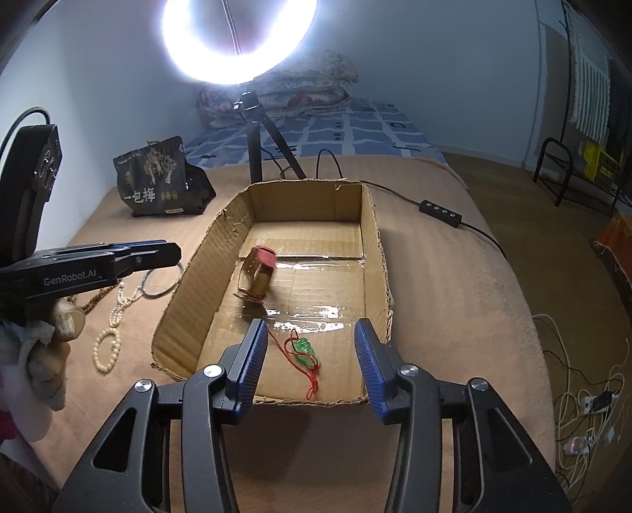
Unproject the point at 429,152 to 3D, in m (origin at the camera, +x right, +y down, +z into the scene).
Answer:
(0.318, -0.295, 0.549)

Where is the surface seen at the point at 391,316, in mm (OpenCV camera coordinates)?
(54, 36, 154)

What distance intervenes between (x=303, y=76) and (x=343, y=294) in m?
1.005

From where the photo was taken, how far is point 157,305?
26.0cm

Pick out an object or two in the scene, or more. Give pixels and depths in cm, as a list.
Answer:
- green pendant [303, 349]: 20.2 cm
- cardboard box [377, 252]: 21.6 cm
- watch [259, 274]: 22.6 cm

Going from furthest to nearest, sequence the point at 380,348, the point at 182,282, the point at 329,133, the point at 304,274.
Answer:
the point at 329,133, the point at 304,274, the point at 182,282, the point at 380,348

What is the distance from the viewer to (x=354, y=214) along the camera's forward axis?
321mm

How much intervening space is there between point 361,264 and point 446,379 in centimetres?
15.3

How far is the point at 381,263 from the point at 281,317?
0.107m

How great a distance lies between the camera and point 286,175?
0.468 meters

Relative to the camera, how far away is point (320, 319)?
22.5 cm

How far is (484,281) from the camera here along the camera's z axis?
23.9 centimetres

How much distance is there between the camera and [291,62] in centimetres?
76.7

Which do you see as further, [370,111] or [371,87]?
[371,87]

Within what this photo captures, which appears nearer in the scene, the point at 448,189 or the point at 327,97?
the point at 448,189

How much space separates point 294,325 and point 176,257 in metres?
0.121

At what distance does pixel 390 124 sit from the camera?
798mm

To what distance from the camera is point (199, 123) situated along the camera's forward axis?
99.4 cm
